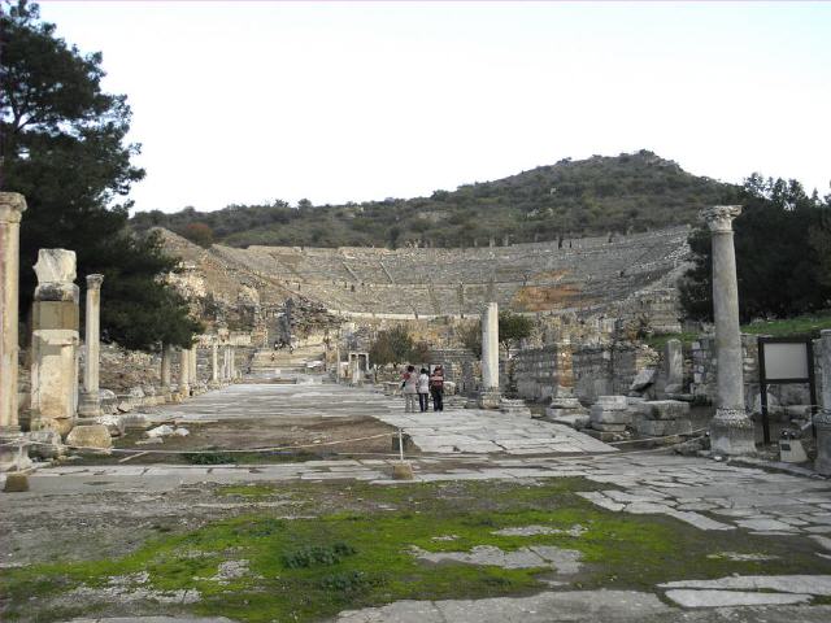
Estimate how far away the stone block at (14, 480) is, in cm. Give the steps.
Edges: (4, 482), (29, 482)
True size ≈ 27.5 cm
Size in pixels = 29 - 4 = 25 px
Focal length ≈ 750 px
Distance = focal length × true size / size in pixels = 750 × 27.5 / 25 = 825.0 cm
